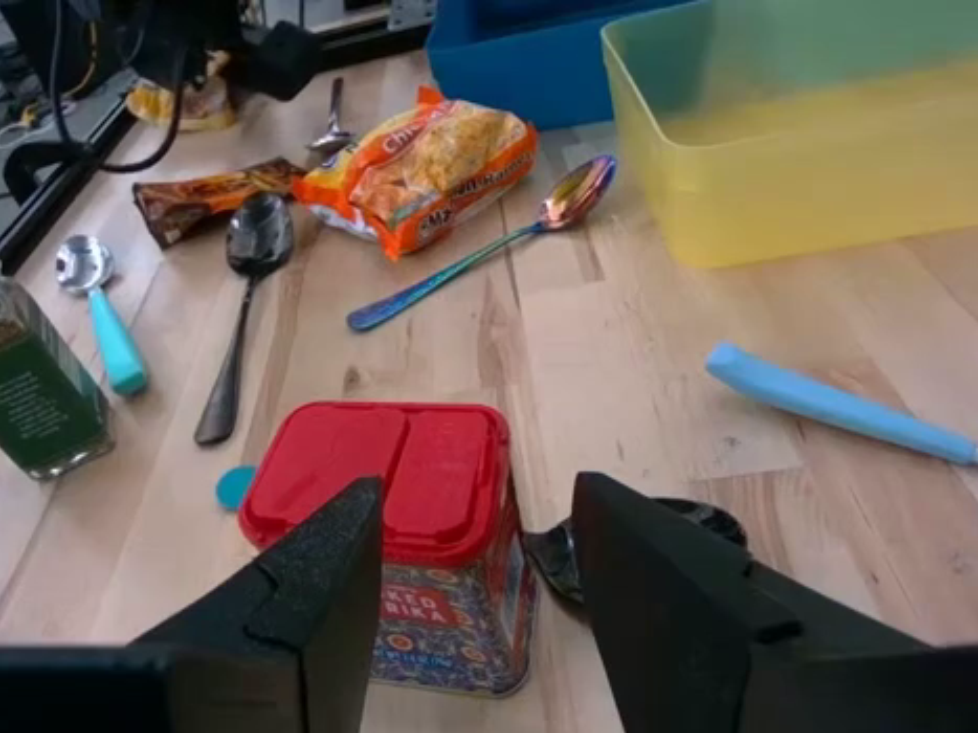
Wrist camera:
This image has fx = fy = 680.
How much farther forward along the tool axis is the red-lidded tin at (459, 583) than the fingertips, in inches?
About 1.4 in
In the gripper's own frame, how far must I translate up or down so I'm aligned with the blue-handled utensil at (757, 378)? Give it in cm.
Down: 2.8 cm
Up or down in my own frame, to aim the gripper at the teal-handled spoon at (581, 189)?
Up
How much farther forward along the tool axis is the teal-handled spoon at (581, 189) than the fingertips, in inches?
About 11.4 in
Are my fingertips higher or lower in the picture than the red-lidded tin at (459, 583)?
Higher
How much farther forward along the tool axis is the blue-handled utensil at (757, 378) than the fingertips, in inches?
About 5.5 in
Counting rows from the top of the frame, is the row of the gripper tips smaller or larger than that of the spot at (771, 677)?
Smaller
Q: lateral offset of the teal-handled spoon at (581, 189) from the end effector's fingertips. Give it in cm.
Right: 7.9 cm
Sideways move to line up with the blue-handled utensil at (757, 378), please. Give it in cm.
Right: 11.5 cm
